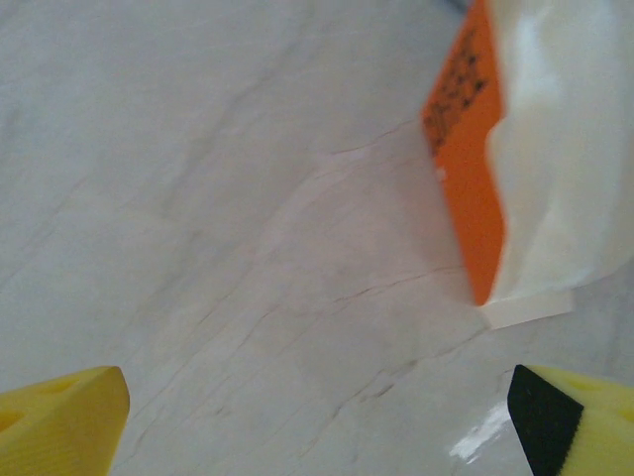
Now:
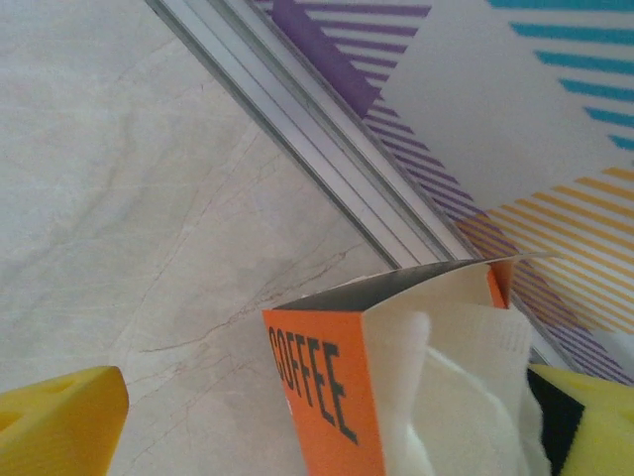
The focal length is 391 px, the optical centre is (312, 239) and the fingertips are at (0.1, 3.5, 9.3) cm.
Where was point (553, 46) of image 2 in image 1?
out of view
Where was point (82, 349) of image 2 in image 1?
[286, 152]
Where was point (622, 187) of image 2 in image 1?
out of view
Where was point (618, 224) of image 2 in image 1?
out of view
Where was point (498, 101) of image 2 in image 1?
out of view
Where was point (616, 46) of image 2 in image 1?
out of view
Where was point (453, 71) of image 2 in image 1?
out of view
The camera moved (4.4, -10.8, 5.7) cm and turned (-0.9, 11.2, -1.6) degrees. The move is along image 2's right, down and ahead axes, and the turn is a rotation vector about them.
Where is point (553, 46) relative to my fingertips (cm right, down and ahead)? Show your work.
Match in image 1: out of view, so can't triangulate
Depth by eye: about 12.3 cm
Right of the camera: about 7.7 cm
Down from the camera: about -6.2 cm
Offset = (right, down, depth) - fingertips = (7.7, -6.2, 12.3) - (0.1, 3.5, 9.3) = (7.6, -9.7, 3.0) cm
Between the fingers? no
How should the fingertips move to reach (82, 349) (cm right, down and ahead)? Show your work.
Match in image 1: (286, 152)
Lens distortion: small
Without the rotation = (286, 152) rotated by (0.9, -11.2, 1.6) degrees = (210, 141)
Parallax in y = 141 - 349 = -208 px
Pixels from centre = 141 - 239 = -98 px
Depth = (focal length * move down - pixels from centre * move ahead) / parallax = (391 * (-10.8) - (-98) * 5.7) / (-208) = (-4222.8 - (-558.6)) / (-208) = -3664.2 / (-208) = 17.6 cm
Right of the camera: about -10.5 cm
Down from the camera: about 5.0 cm
Offset = (right, down, depth) - fingertips = (-10.5, 5.0, 17.6) - (0.1, 3.5, 9.3) = (-10.6, 1.5, 8.3) cm
Between the fingers? no
